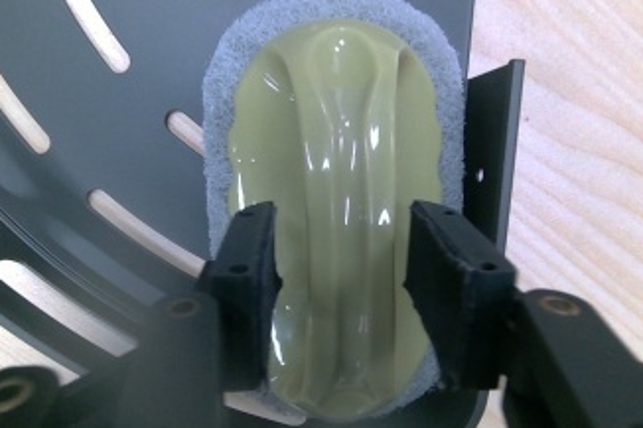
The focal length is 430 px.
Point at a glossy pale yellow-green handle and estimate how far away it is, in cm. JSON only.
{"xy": [336, 135], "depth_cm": 9.2}
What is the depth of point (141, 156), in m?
0.151
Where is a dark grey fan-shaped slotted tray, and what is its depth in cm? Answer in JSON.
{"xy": [28, 221], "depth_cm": 15.3}
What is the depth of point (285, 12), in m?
0.105
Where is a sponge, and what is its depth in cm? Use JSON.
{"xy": [300, 8], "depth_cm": 10.5}
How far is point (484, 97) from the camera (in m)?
0.131
